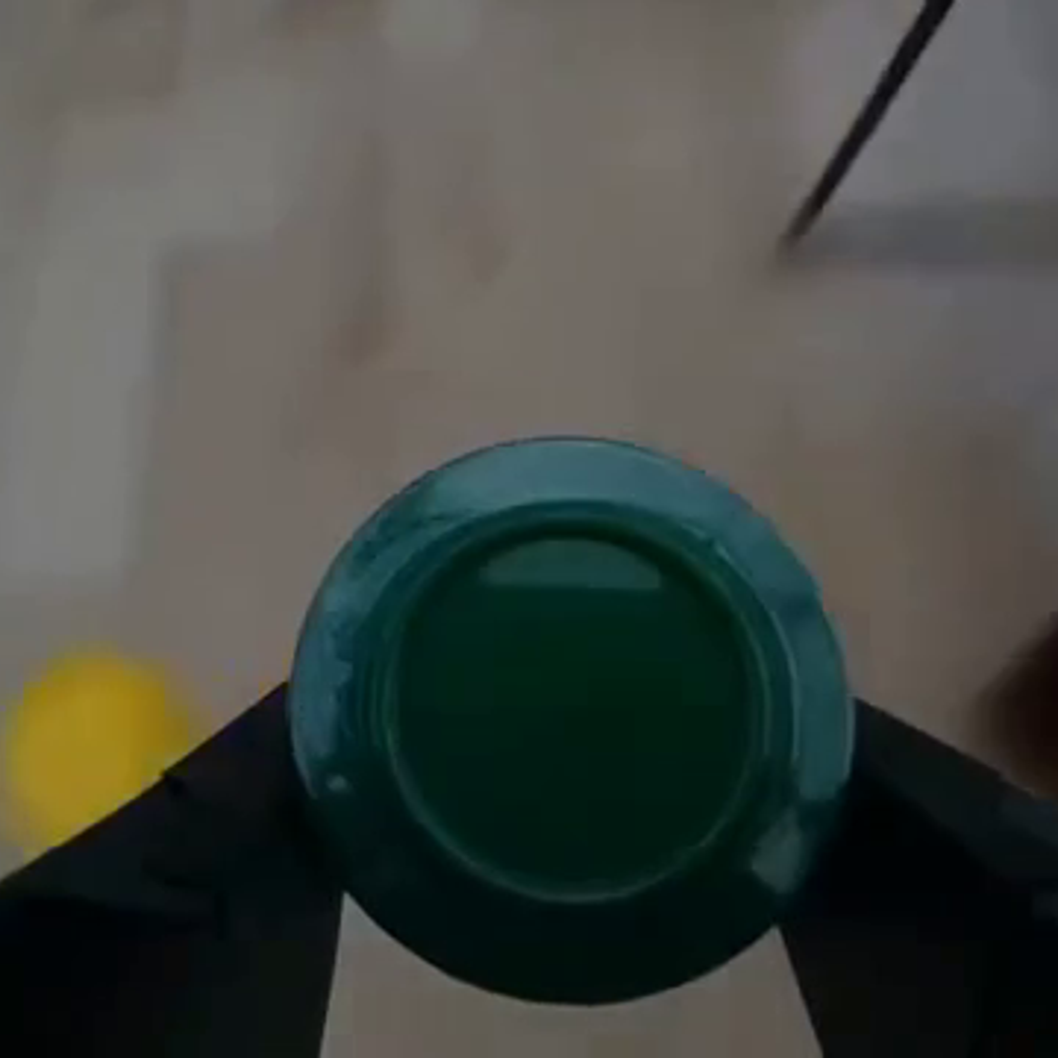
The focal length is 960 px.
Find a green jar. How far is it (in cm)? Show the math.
Position in the image: (574, 703)
Edge pixels: (470, 457), (675, 983)
Apparent size = sqrt((675 - 470)^2 + (983 - 457)^2) = 565 px
True size: about 4.4 cm
Depth = focal length * true size / apparent size = 960 * 4.4 / 565 = 7.5 cm
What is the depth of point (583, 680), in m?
0.073
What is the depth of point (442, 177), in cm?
38.1
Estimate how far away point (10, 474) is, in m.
0.319
